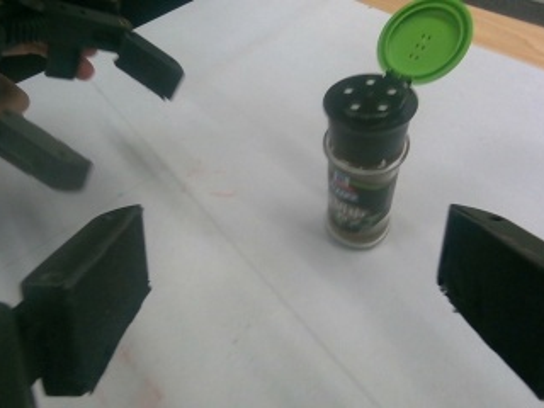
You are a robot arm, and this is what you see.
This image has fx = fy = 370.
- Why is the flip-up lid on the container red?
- It's green, not red.
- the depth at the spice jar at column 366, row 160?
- Approximately 17.3 cm.
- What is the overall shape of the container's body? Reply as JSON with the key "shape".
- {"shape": "cylinder"}
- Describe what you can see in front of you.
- A small seasoning container stands on a white covered surface, with its cap flipped open. Dark gripper fingers show at the left and right edges, and another dark gripper-like device with a person's fingers near it is at the upper left. A strip of wood-coloured surface is visible at the top right.
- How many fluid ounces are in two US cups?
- Two US cups equal 16 US fluid ounces.
